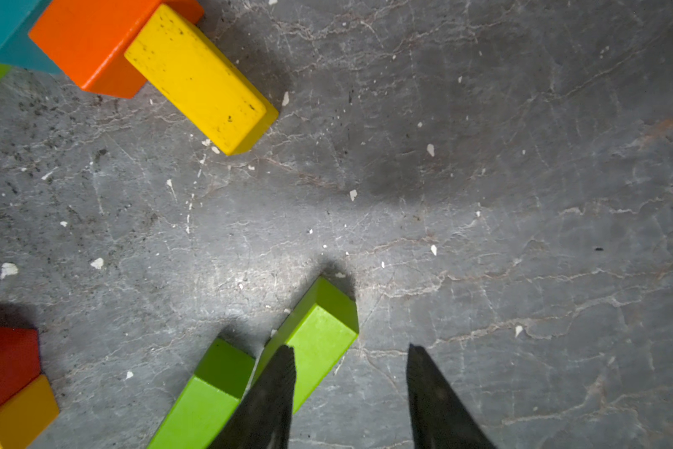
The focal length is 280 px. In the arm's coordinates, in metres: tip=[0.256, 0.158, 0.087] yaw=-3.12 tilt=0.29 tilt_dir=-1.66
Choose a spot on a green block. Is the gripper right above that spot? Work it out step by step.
Green block: pixel (320, 328)
Spot straight below the gripper: (354, 261)
Gap right in the picture ≈ -0.018 m
Gap up in the picture ≈ -0.023 m
Picture right, in the arm's axes = (cos(yaw), sin(yaw)) = (cos(-3.12), sin(-3.12)) = (-1.000, -0.022)
Picture up, in the arm's axes = (-sin(yaw), cos(yaw)) = (0.022, -1.000)
Move = gap right * picture right + gap up * picture up = -0.018 * (-1.000, -0.022) + (-0.023) * (0.022, -1.000) = (0.017, 0.023) m
Goal = tip + move = (0.256, 0.158) + (0.017, 0.023) = (0.273, 0.181) m
Distance to move = sqrt(0.017^2 + 0.023^2) = 0.029 m
Lined up (within 0.02 m)? 0.029 >= 0.02, so no
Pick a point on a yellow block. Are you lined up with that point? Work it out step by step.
Yellow block: pixel (171, 52)
Spot straight below the gripper: (354, 261)
Gap right in the picture ≈ -0.080 m
Gap up in the picture ≈ 0.102 m
Picture right, in the arm's axes = (cos(yaw), sin(yaw)) = (cos(-3.12), sin(-3.12)) = (-1.000, -0.022)
Picture up, in the arm's axes = (-sin(yaw), cos(yaw)) = (0.022, -1.000)
Move = gap right * picture right + gap up * picture up = -0.080 * (-1.000, -0.022) + 0.102 * (0.022, -1.000) = (0.082, -0.100) m
Goal = tip + move = (0.256, 0.158) + (0.082, -0.100) = (0.338, 0.058) m
Distance to move = sqrt(0.082^2 + (-0.100)^2) = 0.129 m
Lined up (within 0.02 m)? 0.129 >= 0.02, so no
